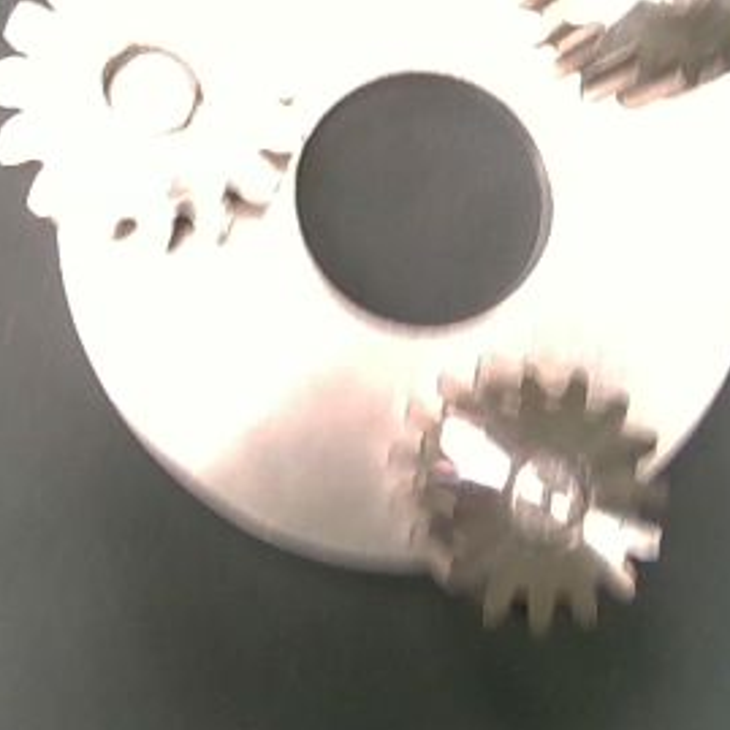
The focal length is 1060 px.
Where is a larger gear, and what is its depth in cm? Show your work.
Position in the image: (156, 145)
Opposite edges: (17, 8), (230, 228)
Size in the image = √((230 − 17)² + (228 − 8)²) = 306 px
Physical size ≈ 5.0 cm
Depth = focal length × physical size ÷ size in the image = 1060 × 5.0 ÷ 306 = 17.3 cm
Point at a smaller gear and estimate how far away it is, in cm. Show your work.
Position in the image: (535, 497)
Opposite edges: (534, 368), (544, 634)
Size in the image = √((544 − 534)² + (634 − 368)²) = 266 px
Physical size ≈ 4.7 cm
Depth = focal length × physical size ÷ size in the image = 1060 × 4.7 ÷ 266 = 18.7 cm
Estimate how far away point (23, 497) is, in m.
0.200
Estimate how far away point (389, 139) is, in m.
0.211
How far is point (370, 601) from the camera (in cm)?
20.5
